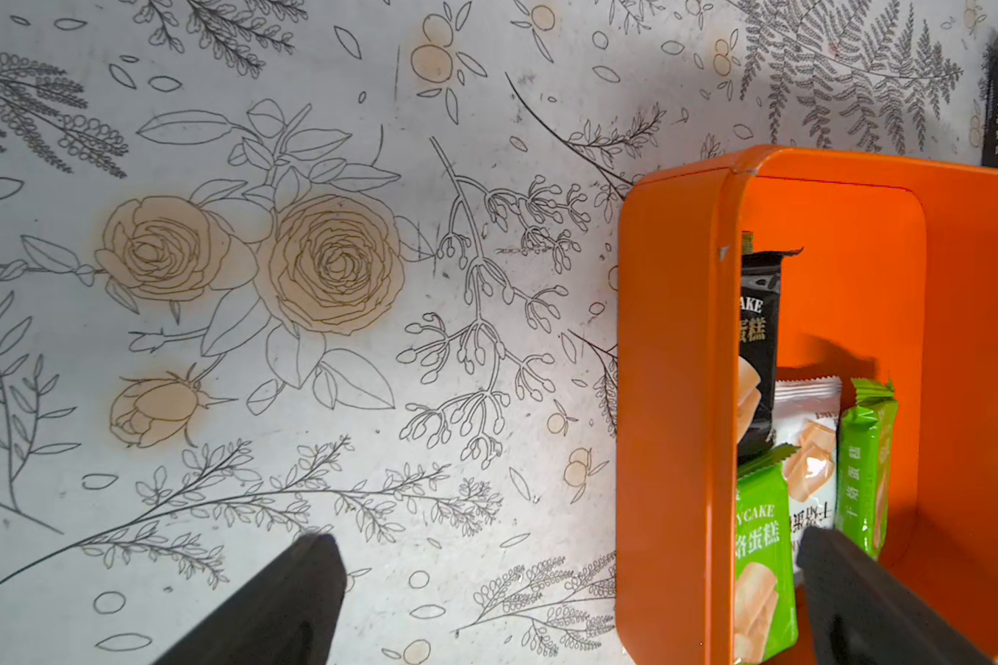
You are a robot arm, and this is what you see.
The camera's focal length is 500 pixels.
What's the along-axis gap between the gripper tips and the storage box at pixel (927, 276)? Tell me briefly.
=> The storage box at pixel (927, 276): 6.6 inches.
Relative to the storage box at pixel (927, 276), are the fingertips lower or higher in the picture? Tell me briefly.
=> In the picture, the fingertips appear lower than the storage box at pixel (927, 276).
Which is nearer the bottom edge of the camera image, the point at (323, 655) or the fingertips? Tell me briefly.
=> The point at (323, 655) is nearer the bottom of the camera image than the fingertips.
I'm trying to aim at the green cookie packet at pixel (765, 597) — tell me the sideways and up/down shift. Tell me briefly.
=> Slide 3.0 inches to the right and 3.8 inches down.
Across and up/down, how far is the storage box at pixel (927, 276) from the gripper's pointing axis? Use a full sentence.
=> Move the gripper 7.6 inches to the right and 1.2 inches down.
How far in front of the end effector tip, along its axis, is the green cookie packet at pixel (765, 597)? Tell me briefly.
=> Something like 2.0 inches.
